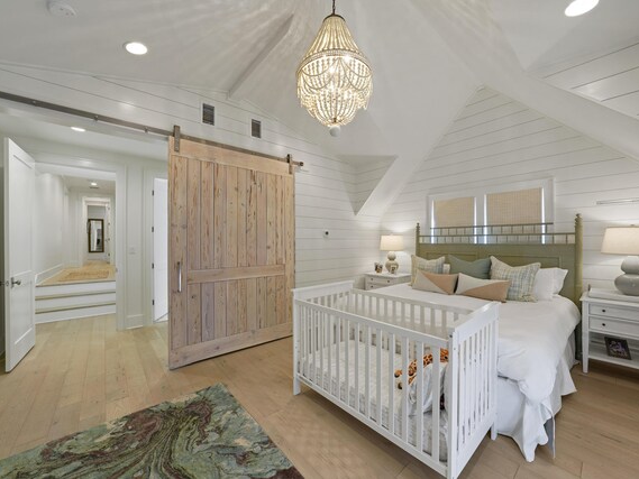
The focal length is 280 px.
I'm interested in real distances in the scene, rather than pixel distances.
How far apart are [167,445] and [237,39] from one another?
9.68 feet

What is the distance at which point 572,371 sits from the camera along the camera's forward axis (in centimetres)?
258

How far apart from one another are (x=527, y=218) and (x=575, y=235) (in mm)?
459

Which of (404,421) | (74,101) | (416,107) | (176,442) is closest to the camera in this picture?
(404,421)

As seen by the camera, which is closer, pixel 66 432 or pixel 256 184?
pixel 66 432

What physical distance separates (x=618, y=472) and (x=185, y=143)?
388 cm

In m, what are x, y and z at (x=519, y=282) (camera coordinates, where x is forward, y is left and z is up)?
(2.71, -1.97, -0.42)

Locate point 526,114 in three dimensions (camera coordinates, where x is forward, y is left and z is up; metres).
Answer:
(3.09, -2.32, 1.40)

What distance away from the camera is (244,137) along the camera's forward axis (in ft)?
10.6

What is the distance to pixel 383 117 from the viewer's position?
3190 mm

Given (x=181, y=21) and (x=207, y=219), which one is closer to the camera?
(x=181, y=21)

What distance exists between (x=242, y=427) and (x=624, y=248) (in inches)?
133

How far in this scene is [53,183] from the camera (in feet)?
17.5

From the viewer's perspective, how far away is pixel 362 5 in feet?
6.90

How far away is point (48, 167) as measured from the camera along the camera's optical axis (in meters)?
3.71

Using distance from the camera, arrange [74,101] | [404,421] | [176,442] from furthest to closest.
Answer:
[74,101]
[176,442]
[404,421]

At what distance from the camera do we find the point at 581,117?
246 cm

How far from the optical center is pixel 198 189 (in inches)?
112

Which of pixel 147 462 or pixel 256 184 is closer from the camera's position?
pixel 147 462

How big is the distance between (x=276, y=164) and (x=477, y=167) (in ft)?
8.34

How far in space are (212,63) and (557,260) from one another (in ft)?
12.9

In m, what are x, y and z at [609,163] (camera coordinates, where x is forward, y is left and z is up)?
(2.66, -2.80, 0.74)

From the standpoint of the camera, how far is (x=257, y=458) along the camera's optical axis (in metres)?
1.61
